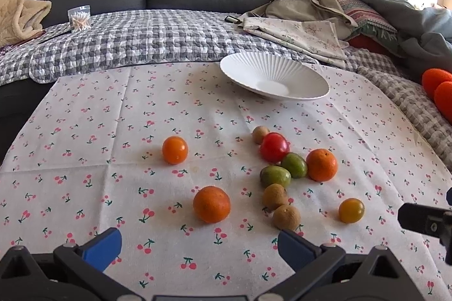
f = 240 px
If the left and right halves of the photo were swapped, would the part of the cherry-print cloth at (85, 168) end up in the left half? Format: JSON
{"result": "no"}
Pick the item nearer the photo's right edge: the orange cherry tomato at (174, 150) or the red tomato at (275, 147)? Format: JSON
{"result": "the red tomato"}
